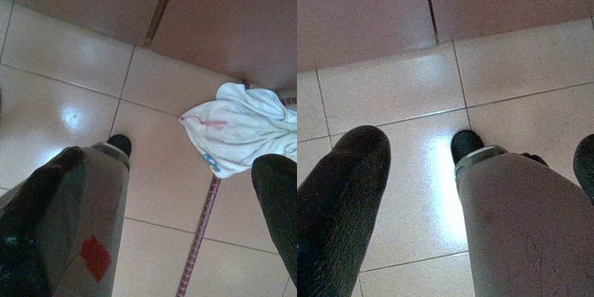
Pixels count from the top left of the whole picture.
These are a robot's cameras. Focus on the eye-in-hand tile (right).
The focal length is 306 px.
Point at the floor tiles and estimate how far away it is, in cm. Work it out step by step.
Pixel: (409, 92)
Edges: (324, 104), (457, 75)
Apparent span = sqrt((457 - 324)^2 + (104 - 75)^2) = 136 px
Physical span ≈ 27.3 cm
Distance from the camera = focal length * physical span / apparent span = 306 * 27.3 / 136 = 61.4 cm
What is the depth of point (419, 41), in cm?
55.2
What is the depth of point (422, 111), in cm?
61.5
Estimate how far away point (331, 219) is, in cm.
6.1
